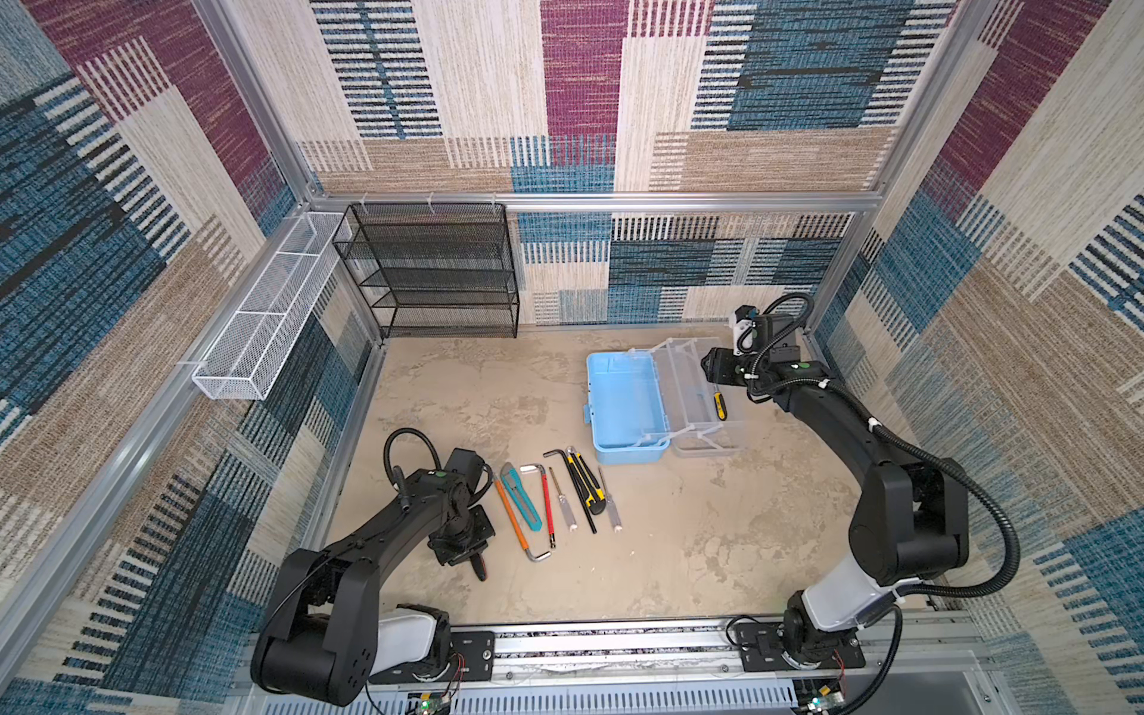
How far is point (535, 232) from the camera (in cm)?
105.3
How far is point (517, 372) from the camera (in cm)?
115.7
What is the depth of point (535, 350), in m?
1.20
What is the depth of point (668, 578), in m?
0.83
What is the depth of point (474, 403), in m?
1.09
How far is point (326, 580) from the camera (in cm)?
46.2
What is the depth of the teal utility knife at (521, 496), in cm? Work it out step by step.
Edges: (501, 465), (541, 526)
True span ≈ 15.3 cm
Span in the image = sqrt((541 - 501)^2 + (526 - 465)^2) = 73 px
Focal length ≈ 450 px
Distance from the camera = focal length * true span / span in the image = 450 * 15.3 / 73 = 94.3 cm
